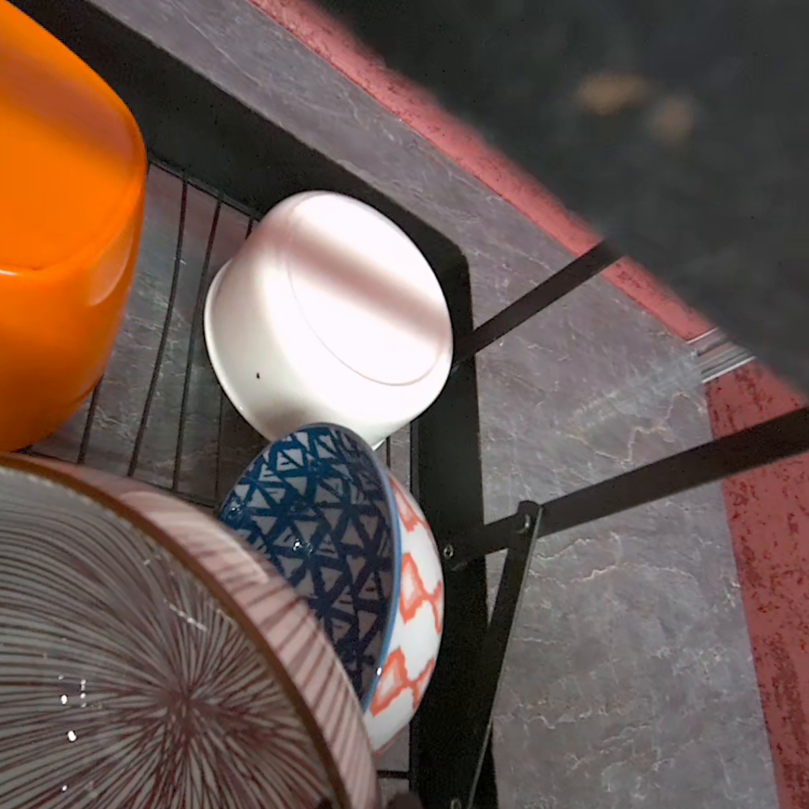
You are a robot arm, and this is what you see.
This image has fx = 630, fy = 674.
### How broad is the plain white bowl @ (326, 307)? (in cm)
9.6 cm

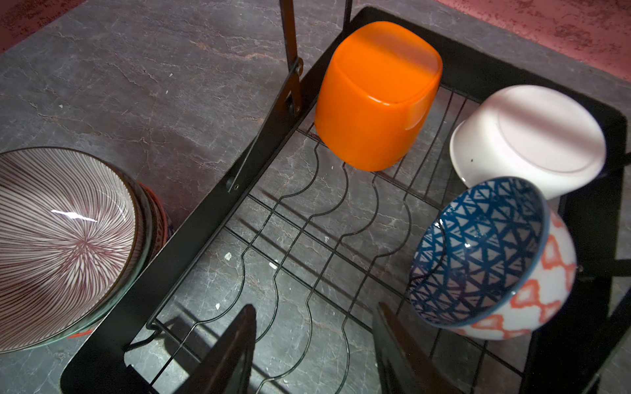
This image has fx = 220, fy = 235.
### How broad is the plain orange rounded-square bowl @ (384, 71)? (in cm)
9.3 cm

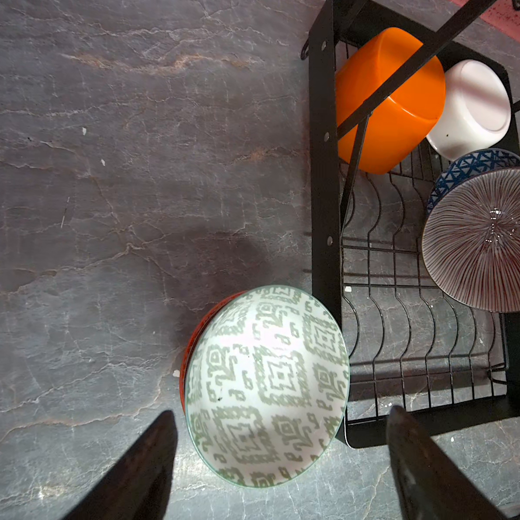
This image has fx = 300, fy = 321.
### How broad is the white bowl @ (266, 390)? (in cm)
11.5 cm

